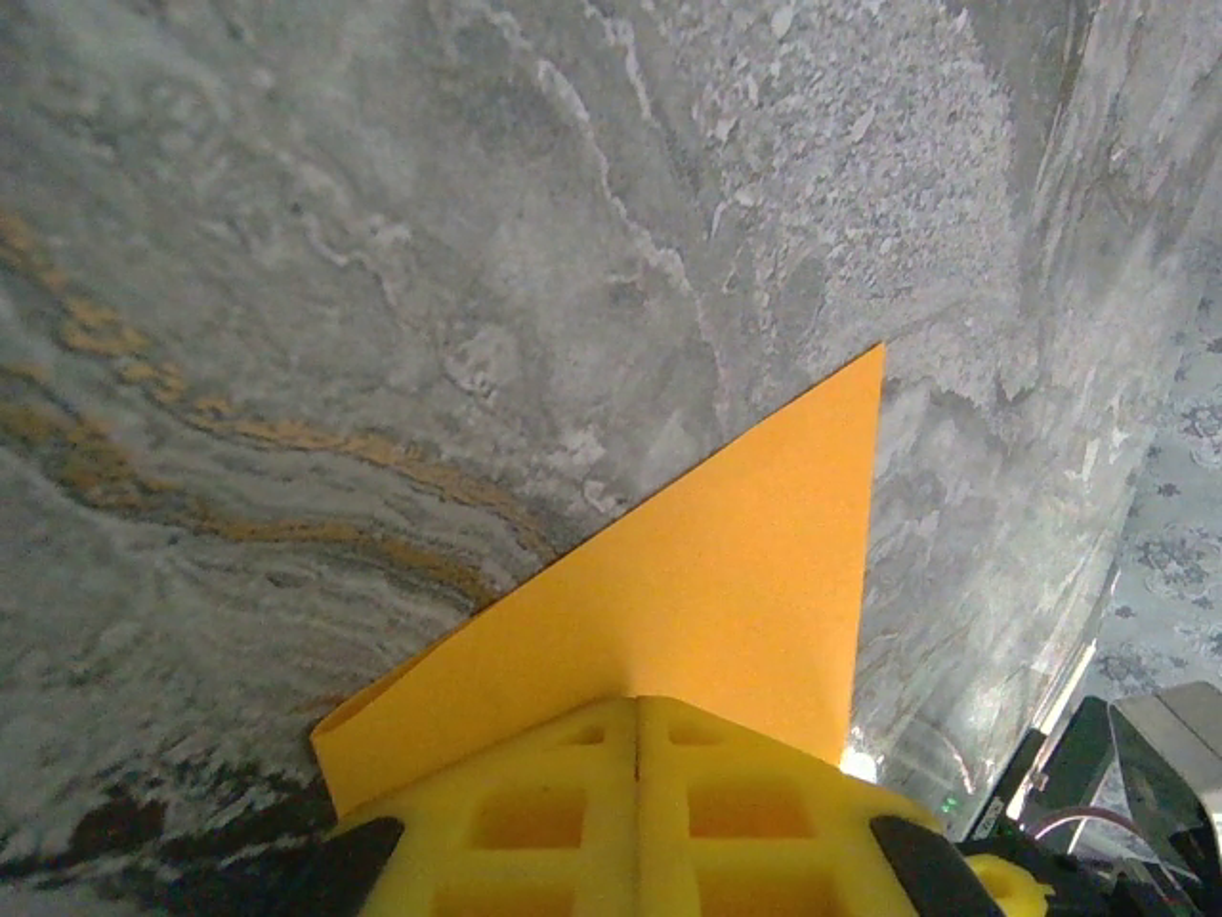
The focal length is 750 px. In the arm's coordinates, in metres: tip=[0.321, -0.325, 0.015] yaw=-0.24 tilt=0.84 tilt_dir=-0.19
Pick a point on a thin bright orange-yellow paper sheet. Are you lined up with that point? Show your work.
Thin bright orange-yellow paper sheet: pixel (715, 600)
Spot straight below the gripper: (618, 733)
Error right in the image ≈ 0.019 m
Error up in the image ≈ 0.012 m
Image right, in the arm's axes = (cos(yaw), sin(yaw)) = (cos(-0.24), sin(-0.24)) = (0.971, -0.238)
Image up, in the arm's axes = (-sin(yaw), cos(yaw)) = (0.238, 0.971)
Move = error right × image right + error up × image up = 0.019 × (0.971, -0.238) + 0.012 × (0.238, 0.971) = (0.021, 0.007) m
Goal = tip + move = (0.321, -0.325) + (0.021, 0.007) = (0.342, -0.318) m
Distance to move = √(0.021² + 0.007²) = 0.022 m
Lined up (within 0.02 m)? 0.022 ≥ 0.02, so no
